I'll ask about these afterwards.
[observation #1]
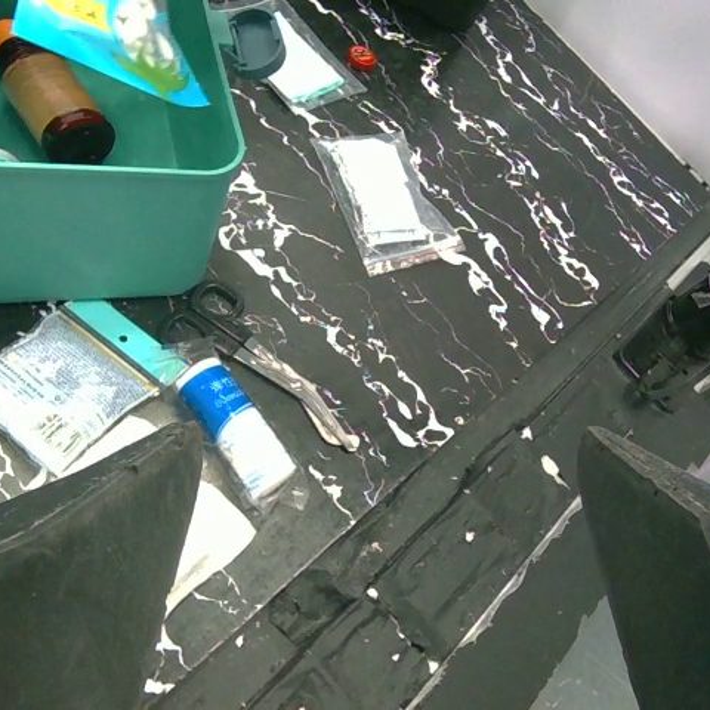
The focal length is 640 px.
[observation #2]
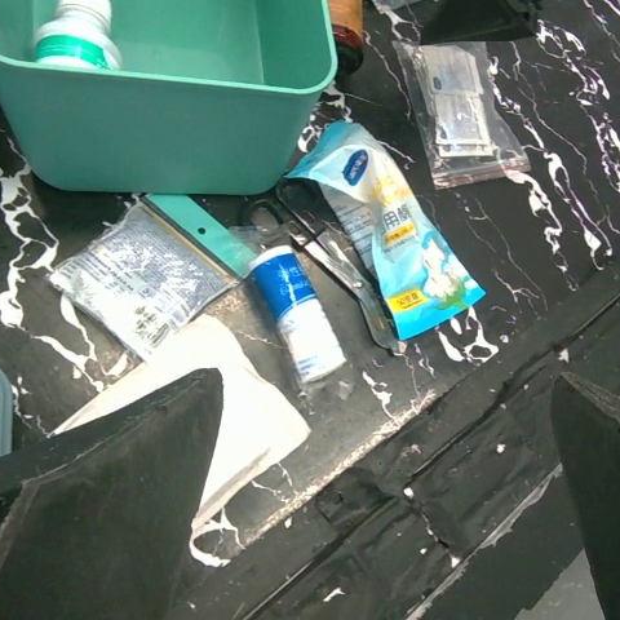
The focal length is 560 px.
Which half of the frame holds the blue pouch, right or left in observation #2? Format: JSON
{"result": "right"}
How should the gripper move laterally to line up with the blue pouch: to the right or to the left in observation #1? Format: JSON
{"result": "left"}
